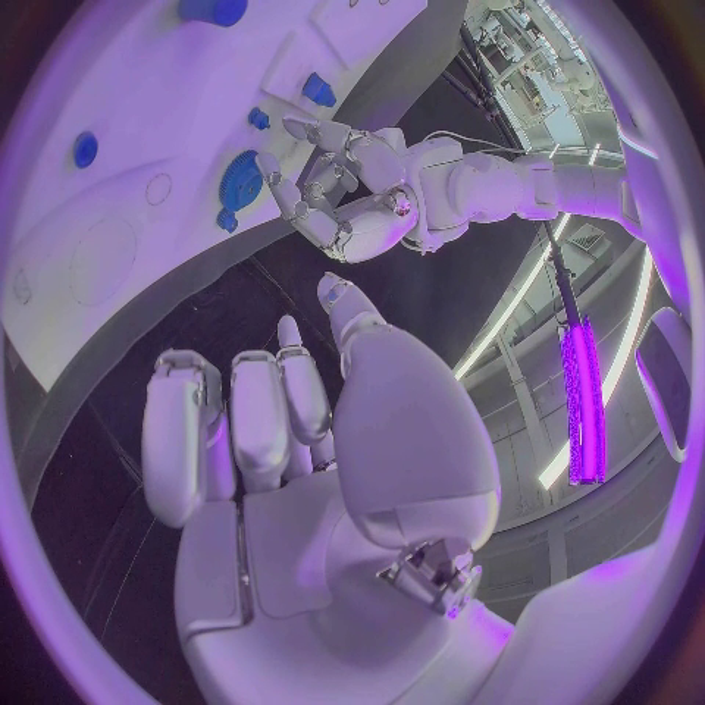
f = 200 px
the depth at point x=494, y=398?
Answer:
about 246.3 centimetres
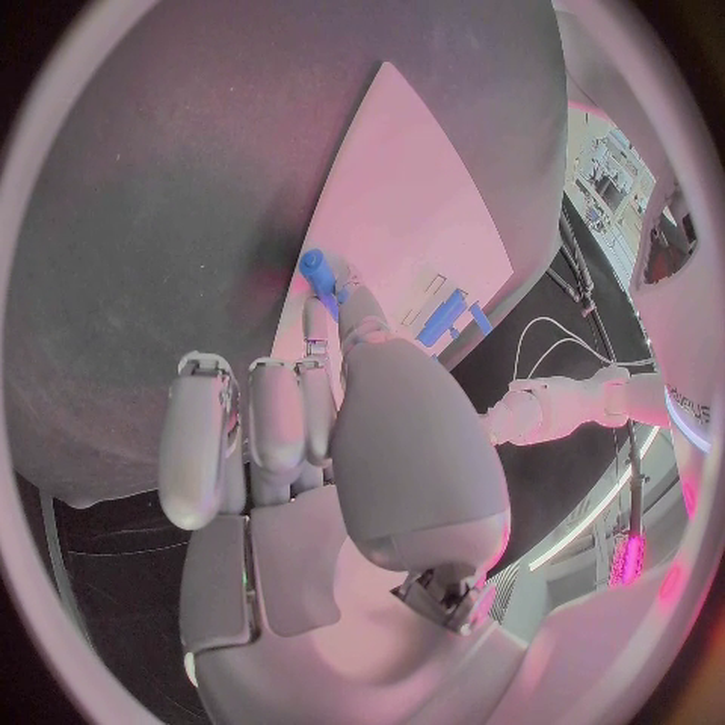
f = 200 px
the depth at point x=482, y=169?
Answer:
about 10.8 centimetres
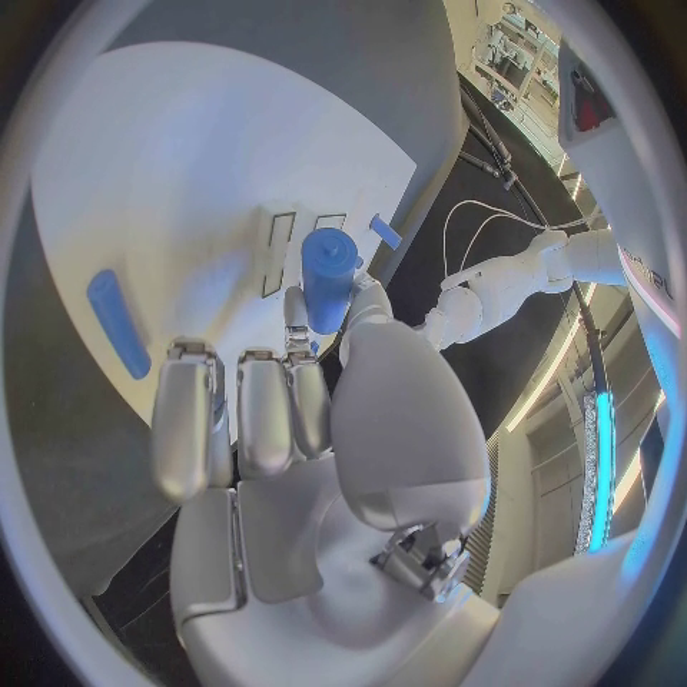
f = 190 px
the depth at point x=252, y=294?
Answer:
about 14.2 centimetres
